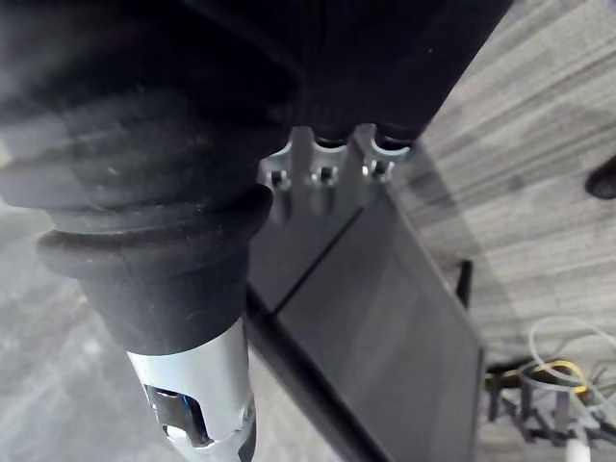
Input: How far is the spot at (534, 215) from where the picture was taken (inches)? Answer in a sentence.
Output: The spot at (534, 215) lies at roughly 22.9 inches from the camera.
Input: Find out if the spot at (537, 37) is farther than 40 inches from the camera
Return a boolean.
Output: false
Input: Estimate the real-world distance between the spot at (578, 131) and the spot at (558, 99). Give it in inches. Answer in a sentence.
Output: The distance separating the spot at (578, 131) and the spot at (558, 99) is roughly 2.6 inches.
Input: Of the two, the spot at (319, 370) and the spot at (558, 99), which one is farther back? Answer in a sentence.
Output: Ranking the spot at (319, 370) and the spot at (558, 99) by depth, the farther comes out as the spot at (558, 99).
